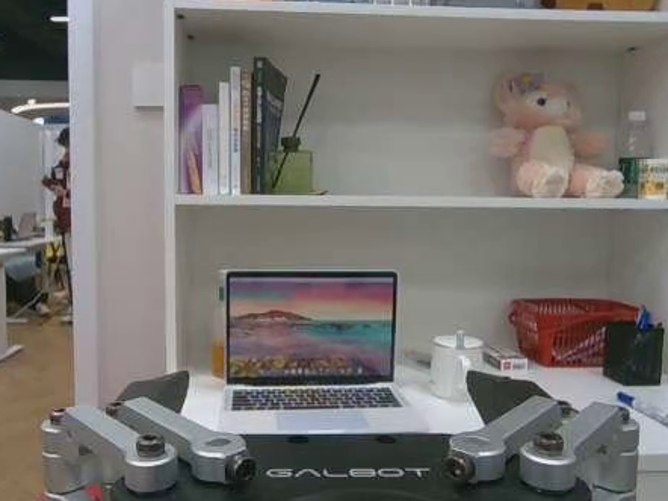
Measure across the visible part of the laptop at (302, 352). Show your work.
Actual span: about 29.6 cm
Opposite edges: (225, 352), (393, 352)
Span in the image = 393 - 225 = 168 px
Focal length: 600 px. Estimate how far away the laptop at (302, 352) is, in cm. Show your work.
Depth = focal length * actual span / span in the image = 600 * 29.6 / 168 = 105.7 cm
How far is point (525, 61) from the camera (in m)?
1.315
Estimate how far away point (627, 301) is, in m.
1.303
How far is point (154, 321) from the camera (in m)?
1.337
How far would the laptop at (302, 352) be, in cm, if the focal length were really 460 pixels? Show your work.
Depth = focal length * actual span / span in the image = 460 * 29.6 / 168 = 81.0 cm
